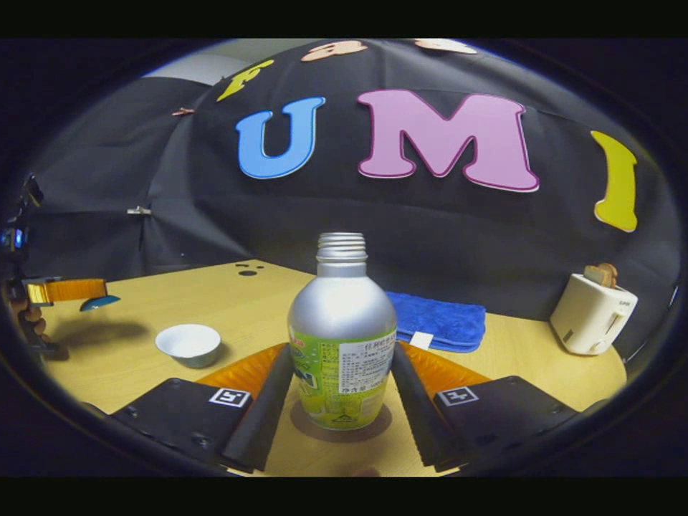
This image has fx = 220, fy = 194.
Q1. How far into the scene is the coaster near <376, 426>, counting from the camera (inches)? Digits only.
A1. 5.3

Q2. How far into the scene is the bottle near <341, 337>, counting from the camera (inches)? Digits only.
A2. 3.9

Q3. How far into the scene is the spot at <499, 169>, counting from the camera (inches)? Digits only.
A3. 11.2

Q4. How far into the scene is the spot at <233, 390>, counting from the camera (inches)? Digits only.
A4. 2.6

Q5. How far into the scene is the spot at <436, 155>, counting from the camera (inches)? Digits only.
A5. 13.4

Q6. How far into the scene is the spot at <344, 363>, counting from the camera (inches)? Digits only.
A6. 3.9

